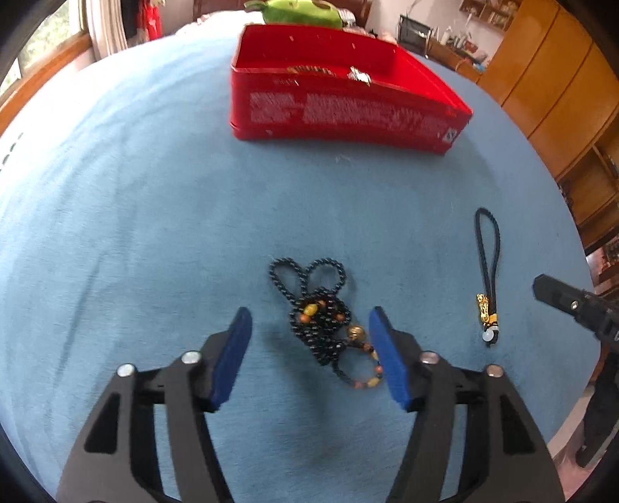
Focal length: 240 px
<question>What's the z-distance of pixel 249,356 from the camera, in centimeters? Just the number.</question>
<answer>12.4</answer>
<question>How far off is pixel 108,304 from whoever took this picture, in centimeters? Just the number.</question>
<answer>11.4</answer>
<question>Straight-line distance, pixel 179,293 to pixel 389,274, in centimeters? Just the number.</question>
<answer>13.9</answer>
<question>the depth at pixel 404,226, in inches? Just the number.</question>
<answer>7.1</answer>
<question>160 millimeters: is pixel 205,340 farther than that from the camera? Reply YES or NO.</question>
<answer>NO.</answer>
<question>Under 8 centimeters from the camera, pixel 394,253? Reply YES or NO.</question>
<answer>NO.</answer>
